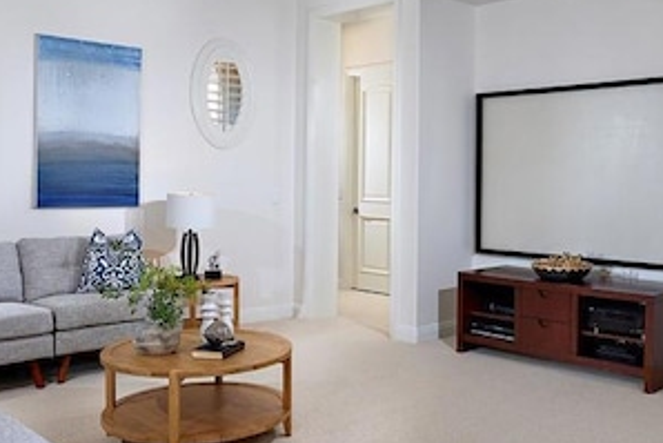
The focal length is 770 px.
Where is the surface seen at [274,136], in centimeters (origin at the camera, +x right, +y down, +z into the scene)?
(-48, -75, 687)

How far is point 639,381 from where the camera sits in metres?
4.78

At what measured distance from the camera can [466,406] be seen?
4.33m

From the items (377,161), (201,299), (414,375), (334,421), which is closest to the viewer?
(334,421)

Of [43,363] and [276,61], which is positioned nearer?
[43,363]

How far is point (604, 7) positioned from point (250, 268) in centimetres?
356

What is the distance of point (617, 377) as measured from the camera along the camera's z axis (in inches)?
193

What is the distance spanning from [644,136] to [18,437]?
417cm

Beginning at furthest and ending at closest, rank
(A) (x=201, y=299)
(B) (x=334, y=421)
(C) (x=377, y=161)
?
(C) (x=377, y=161) → (A) (x=201, y=299) → (B) (x=334, y=421)

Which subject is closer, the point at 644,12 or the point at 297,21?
the point at 644,12

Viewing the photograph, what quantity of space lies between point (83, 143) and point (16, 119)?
0.46m

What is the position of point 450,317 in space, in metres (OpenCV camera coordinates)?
(0.97, 0.77, 6.16)

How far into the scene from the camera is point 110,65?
19.2 ft

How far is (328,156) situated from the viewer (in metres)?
6.93

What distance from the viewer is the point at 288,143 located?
6.90 metres

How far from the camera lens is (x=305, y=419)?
4.09 m

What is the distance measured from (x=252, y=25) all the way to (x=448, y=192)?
7.36 ft

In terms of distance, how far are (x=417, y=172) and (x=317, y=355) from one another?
5.05 ft

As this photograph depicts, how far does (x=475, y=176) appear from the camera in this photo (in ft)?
20.4

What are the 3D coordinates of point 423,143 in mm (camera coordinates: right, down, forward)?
(715, -596, 5822)

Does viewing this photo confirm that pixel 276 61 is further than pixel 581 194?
Yes

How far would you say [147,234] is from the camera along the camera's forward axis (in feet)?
20.0

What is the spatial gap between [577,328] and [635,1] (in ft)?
7.55
